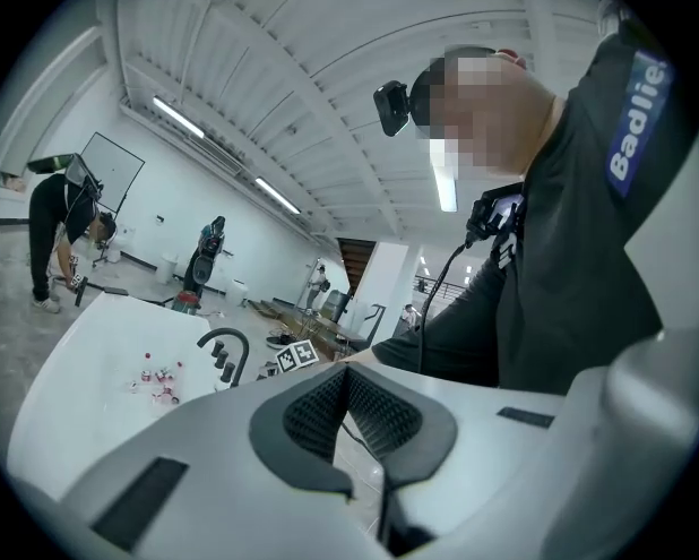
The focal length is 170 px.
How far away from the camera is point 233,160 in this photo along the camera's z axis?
2569mm

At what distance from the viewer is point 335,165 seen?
2.393m

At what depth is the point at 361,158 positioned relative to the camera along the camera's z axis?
1.982 m

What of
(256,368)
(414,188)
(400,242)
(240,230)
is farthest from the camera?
(240,230)

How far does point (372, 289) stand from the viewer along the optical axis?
3.828 meters

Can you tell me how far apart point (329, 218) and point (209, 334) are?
160.77 inches

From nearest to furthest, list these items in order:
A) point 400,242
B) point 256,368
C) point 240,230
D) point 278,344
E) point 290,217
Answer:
point 256,368
point 278,344
point 400,242
point 240,230
point 290,217

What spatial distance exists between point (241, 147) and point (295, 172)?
3.610ft

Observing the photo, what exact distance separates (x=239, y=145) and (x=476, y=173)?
358.8 cm

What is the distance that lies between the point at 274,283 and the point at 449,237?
4934 mm

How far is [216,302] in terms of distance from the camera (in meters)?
3.163

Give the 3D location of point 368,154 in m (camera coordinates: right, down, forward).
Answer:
(0.255, -1.671, 1.960)

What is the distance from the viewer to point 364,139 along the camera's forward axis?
174.5 centimetres

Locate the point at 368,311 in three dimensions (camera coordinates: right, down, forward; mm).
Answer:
(420, 713, 3773)

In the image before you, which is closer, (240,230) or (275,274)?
(240,230)

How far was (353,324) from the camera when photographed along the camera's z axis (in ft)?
11.848

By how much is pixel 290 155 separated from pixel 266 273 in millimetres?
3448

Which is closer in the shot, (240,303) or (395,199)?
(395,199)

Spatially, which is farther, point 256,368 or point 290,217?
point 290,217

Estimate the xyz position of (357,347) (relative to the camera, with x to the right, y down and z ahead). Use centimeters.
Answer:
(17.2, 135.6, 326.0)

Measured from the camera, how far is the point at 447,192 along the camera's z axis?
1.635 m

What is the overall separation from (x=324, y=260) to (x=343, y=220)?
6.282ft

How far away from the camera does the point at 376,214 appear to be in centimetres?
333.0
